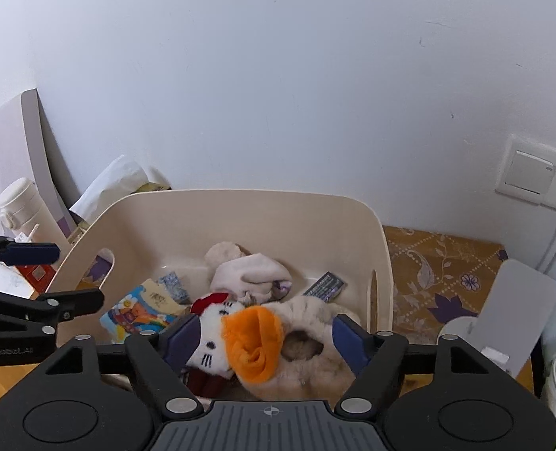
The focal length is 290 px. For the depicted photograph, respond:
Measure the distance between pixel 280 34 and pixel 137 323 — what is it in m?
0.342

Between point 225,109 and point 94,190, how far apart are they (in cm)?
21.8

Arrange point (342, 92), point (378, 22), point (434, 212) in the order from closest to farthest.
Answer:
1. point (378, 22)
2. point (342, 92)
3. point (434, 212)

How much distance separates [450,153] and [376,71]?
0.507 ft

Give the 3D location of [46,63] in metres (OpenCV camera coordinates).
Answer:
(-0.395, -0.295, 0.331)

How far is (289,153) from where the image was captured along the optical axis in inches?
15.92

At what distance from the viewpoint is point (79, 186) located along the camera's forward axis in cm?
53.4

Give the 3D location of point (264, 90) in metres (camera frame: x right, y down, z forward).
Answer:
(-0.016, -0.174, 0.349)

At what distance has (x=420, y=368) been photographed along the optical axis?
0.078 metres

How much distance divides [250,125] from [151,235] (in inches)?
7.90

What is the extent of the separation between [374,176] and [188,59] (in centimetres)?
30.1

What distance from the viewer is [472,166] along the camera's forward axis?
352mm

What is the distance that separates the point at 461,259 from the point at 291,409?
0.372m

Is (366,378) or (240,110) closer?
(366,378)

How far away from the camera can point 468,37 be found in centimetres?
23.8

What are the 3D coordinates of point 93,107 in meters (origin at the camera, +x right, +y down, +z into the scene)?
(-0.306, -0.206, 0.395)

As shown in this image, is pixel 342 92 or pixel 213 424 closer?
pixel 213 424

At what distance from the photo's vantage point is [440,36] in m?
0.250

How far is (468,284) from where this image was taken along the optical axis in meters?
0.302

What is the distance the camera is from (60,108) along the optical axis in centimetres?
39.9

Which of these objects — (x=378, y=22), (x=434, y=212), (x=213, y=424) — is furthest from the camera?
(x=434, y=212)

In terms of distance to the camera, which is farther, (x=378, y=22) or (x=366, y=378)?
(x=378, y=22)

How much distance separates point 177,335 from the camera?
0.316 ft
